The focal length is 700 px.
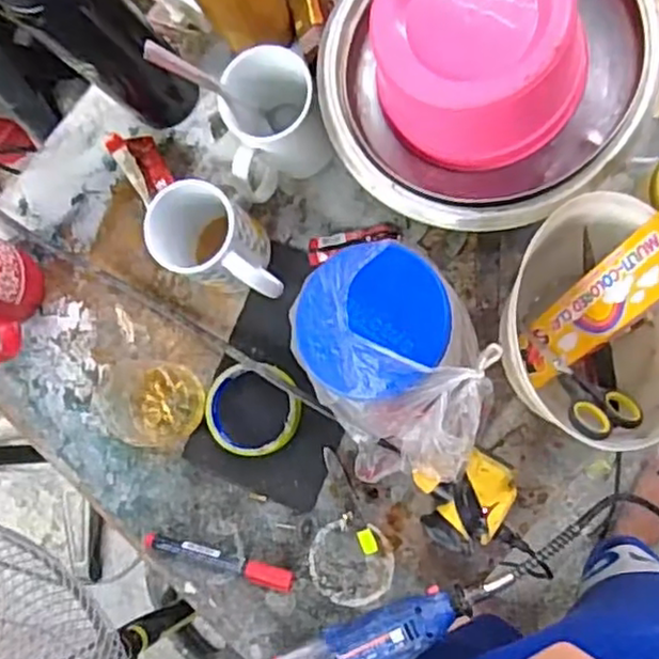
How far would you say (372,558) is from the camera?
2.064 ft

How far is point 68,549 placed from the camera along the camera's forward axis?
4.991ft

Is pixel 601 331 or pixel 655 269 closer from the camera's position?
pixel 655 269

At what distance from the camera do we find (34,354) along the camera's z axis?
740 millimetres

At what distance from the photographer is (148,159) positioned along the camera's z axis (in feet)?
2.359

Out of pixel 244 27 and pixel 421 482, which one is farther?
pixel 244 27

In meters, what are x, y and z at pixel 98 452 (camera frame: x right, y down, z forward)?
(-0.225, 0.122, 0.709)

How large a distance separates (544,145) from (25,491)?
4.687 ft

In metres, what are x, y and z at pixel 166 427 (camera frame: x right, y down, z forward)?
(-0.157, 0.096, 0.694)

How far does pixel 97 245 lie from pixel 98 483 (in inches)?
9.38

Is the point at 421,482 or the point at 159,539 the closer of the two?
the point at 421,482

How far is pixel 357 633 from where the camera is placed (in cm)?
58.7

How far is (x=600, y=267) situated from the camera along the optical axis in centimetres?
50.1

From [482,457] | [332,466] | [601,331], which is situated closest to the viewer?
[601,331]

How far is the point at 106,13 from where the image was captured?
1.975 feet

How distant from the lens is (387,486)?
0.636m

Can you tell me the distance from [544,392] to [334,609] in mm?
273

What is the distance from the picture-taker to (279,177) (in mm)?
688

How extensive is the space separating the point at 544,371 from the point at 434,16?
11.27 inches

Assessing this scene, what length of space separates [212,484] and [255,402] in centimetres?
9.2

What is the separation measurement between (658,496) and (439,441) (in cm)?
87.9

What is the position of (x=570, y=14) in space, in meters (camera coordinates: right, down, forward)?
(0.162, -0.210, 0.473)

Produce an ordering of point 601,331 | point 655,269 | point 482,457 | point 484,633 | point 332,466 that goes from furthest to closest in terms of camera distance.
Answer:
point 484,633 → point 332,466 → point 482,457 → point 601,331 → point 655,269
